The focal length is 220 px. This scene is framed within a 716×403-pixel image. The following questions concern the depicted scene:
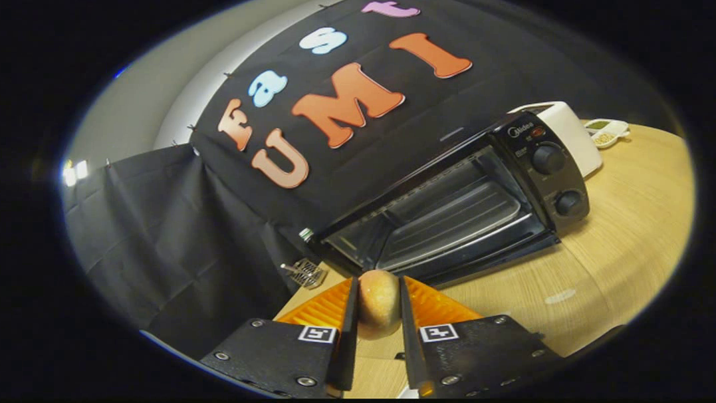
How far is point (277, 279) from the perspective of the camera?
1.078 meters

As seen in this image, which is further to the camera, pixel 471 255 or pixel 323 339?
pixel 471 255

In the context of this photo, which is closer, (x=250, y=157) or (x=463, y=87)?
(x=463, y=87)

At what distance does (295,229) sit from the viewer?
1.141 meters

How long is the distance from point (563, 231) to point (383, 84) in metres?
0.723

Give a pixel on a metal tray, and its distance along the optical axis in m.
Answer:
(453,225), 0.290 m

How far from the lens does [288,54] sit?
68.0 cm

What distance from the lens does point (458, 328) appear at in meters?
0.066

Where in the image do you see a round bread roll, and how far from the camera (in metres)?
[378, 311], 0.115 metres

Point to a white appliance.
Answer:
[572,132]

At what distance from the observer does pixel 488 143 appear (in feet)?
0.572

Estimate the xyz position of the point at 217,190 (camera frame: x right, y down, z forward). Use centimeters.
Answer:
(-84.8, -7.7, 111.2)

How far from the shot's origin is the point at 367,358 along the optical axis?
22.4 cm

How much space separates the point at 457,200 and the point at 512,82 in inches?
23.82

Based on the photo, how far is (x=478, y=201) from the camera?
0.284m

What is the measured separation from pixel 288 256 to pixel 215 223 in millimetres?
476

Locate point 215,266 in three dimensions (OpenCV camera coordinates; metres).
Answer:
(-0.729, 0.363, 0.874)

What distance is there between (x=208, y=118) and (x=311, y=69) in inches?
28.95

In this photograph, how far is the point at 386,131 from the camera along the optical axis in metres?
0.741
